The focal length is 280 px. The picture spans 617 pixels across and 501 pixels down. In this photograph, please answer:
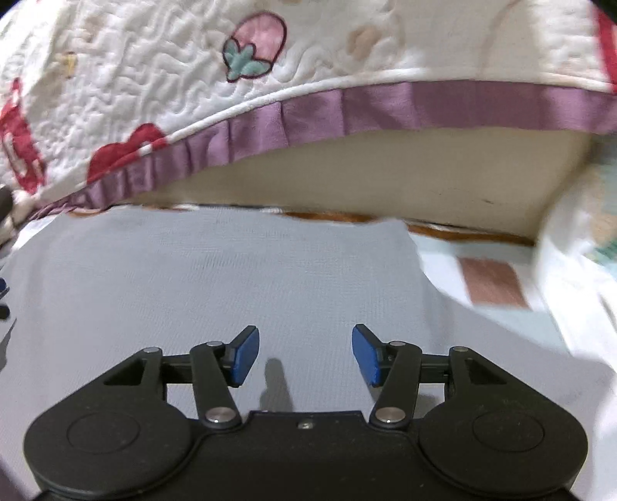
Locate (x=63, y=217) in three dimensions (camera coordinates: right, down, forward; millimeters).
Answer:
(-423, -89, 365)

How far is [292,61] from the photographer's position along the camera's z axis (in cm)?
21.0

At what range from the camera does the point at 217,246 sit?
0.927 feet

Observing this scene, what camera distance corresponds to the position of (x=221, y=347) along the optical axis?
0.099m

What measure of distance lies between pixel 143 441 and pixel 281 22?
0.293 meters

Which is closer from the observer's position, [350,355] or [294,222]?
[350,355]

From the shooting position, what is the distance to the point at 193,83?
0.773ft

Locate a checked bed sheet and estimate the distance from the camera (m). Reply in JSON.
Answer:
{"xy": [490, 285], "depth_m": 0.232}

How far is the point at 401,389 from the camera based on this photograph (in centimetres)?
6.7

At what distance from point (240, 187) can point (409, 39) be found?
238 millimetres

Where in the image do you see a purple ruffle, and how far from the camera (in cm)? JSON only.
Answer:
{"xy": [308, 112], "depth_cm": 23.5}

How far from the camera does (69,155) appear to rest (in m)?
0.309

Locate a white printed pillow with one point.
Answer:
[579,246]

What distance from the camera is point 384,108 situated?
0.706 ft

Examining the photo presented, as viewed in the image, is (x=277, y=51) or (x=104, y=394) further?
(x=277, y=51)

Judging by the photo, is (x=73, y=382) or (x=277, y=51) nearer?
(x=73, y=382)

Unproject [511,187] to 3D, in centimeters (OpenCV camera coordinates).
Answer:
(22.6, -8.9, 24.6)

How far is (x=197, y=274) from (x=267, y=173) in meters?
0.130

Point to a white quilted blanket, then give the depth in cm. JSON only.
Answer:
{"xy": [192, 84], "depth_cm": 23.7}

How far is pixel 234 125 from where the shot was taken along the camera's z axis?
10.16 inches

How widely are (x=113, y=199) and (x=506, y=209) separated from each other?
526mm
